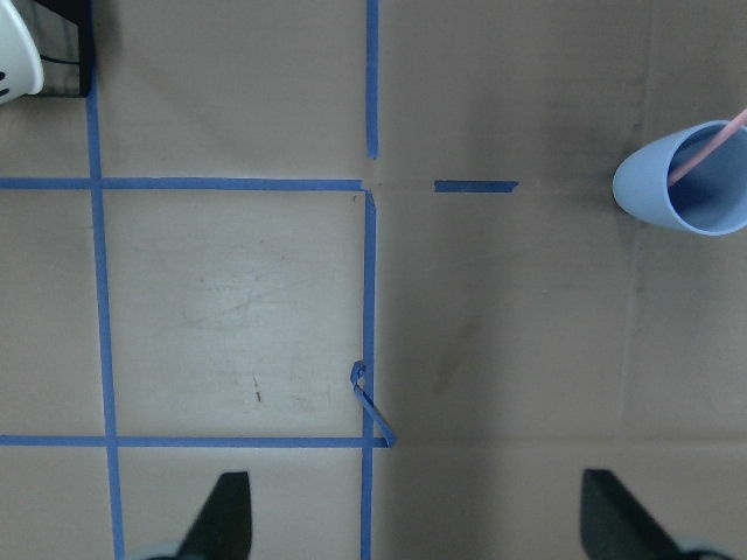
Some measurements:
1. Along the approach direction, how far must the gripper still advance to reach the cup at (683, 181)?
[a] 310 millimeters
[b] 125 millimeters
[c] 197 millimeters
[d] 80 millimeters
a
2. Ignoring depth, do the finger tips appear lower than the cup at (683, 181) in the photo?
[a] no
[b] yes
b
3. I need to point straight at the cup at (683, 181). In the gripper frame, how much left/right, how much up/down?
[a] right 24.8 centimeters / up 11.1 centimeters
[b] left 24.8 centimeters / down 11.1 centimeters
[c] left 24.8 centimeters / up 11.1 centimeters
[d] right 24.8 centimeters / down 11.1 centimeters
a
